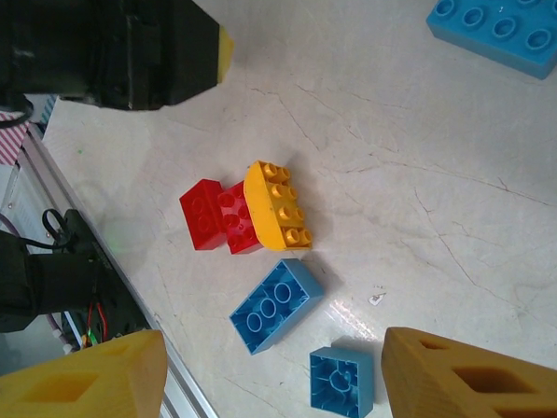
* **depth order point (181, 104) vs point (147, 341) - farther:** point (181, 104)
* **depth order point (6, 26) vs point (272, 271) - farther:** point (272, 271)
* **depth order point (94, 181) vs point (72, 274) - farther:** point (94, 181)
